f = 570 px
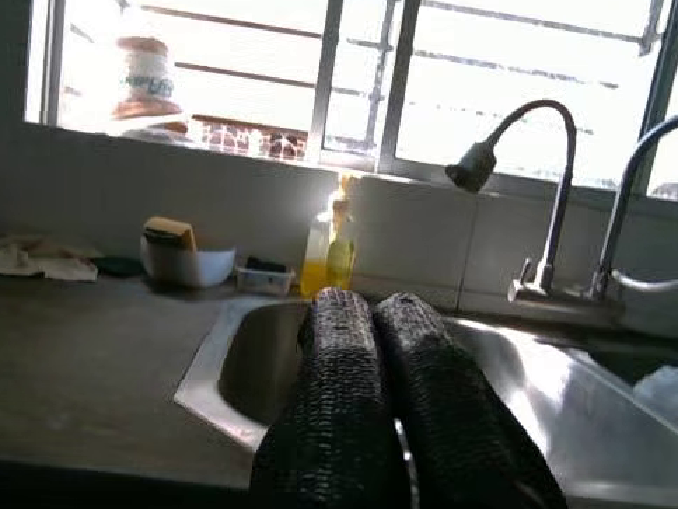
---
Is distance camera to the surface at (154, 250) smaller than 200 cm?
Yes.
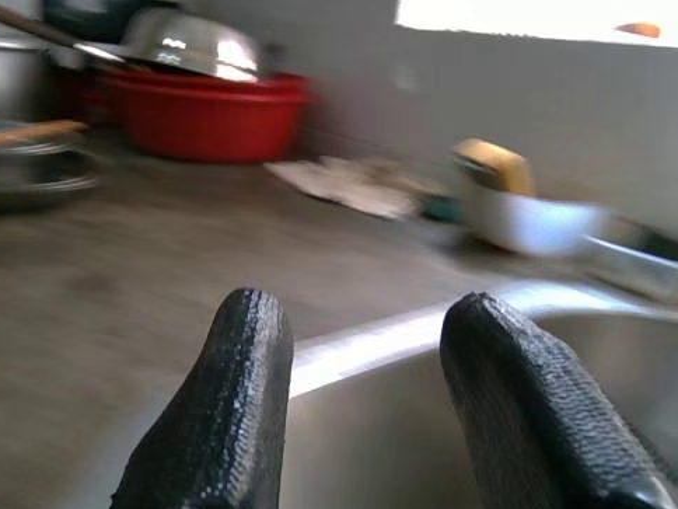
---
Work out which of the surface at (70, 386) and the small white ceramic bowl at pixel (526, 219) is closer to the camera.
The surface at (70, 386).
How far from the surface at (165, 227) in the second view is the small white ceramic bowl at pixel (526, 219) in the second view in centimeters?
Approx. 29.5 cm.
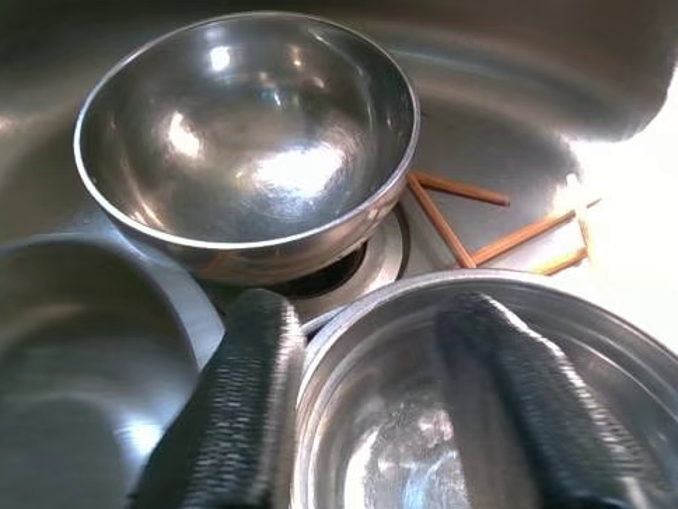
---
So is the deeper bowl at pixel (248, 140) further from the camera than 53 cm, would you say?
No.
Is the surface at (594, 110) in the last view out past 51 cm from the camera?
No.
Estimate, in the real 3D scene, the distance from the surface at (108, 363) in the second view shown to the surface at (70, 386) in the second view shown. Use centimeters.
Approx. 2.3 cm.
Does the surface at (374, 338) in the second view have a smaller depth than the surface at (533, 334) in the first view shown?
Yes.
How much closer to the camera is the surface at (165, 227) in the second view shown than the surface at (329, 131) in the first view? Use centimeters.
45.7 cm.
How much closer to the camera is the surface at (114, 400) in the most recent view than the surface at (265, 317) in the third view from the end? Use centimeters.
49.7 cm.
